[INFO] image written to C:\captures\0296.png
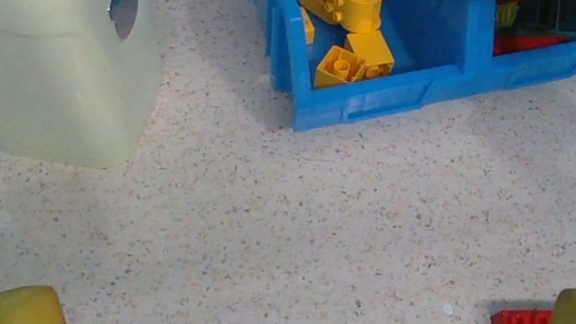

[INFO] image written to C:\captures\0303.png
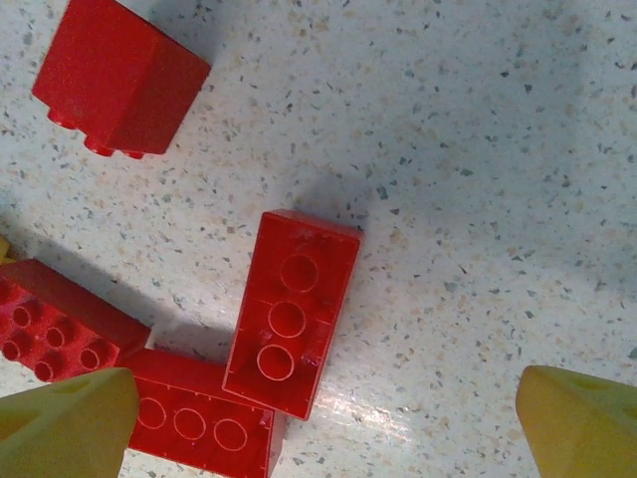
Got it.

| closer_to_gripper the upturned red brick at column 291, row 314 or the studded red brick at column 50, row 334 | upturned red brick |
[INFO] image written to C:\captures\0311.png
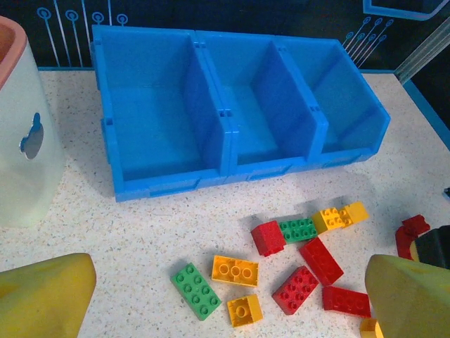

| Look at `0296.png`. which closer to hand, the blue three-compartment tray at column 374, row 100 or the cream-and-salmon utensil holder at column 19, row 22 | cream-and-salmon utensil holder |
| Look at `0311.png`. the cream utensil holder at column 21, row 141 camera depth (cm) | 25.1 |
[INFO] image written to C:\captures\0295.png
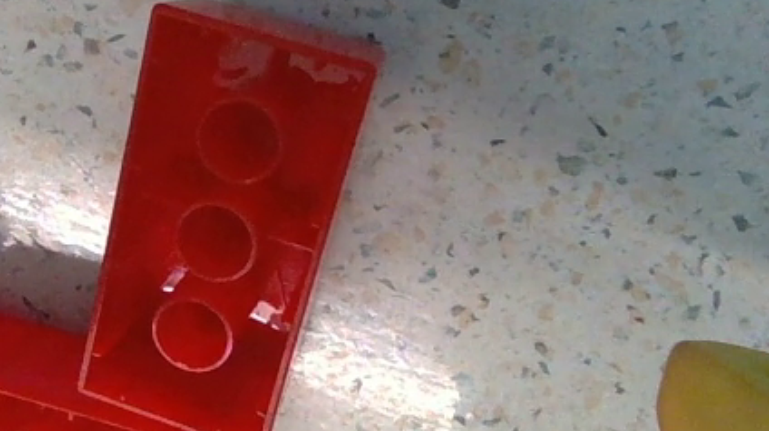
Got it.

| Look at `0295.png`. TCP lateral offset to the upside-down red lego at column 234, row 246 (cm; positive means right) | -1.1 |
